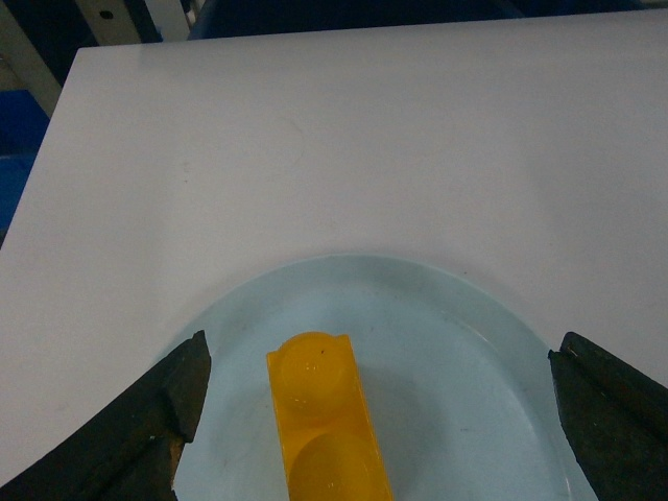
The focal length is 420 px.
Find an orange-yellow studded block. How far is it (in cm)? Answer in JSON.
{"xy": [325, 416], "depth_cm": 12.5}
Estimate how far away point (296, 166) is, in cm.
25.5
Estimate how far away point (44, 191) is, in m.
0.25
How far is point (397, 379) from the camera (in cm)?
18.0
